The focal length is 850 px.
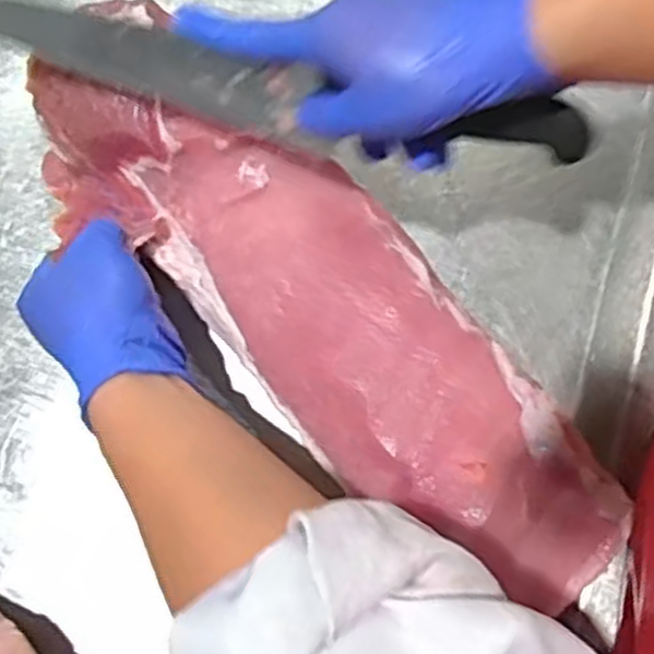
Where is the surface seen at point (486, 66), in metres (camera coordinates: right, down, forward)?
(0.069, -0.113, 0.366)

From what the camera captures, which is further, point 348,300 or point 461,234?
point 461,234

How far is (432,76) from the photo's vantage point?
374mm

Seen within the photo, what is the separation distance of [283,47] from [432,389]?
0.199m

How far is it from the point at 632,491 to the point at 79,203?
37.0 centimetres

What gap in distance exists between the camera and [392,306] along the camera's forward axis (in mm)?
480

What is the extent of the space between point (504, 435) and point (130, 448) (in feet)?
0.673

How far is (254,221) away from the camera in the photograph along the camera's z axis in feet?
1.642

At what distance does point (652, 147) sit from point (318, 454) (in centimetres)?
29.3

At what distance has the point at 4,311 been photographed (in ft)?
1.823

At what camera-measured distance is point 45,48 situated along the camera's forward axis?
462 millimetres

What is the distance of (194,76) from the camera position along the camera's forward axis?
0.446 metres

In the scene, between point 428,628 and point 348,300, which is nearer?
point 428,628

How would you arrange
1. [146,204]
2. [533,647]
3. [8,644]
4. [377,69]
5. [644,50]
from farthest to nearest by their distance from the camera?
[146,204], [8,644], [377,69], [644,50], [533,647]

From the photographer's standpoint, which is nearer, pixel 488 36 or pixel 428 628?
pixel 428 628

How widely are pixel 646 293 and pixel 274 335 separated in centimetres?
23.2

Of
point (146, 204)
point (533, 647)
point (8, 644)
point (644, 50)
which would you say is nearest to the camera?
point (533, 647)

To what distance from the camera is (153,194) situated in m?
0.520

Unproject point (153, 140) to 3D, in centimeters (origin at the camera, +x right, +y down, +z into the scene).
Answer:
(-10.1, -10.9, 49.7)

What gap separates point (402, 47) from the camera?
378 millimetres

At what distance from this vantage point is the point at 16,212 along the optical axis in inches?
22.33

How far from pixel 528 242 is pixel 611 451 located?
5.58 inches

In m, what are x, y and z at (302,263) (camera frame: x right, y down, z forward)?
(-0.014, -0.037, 0.491)
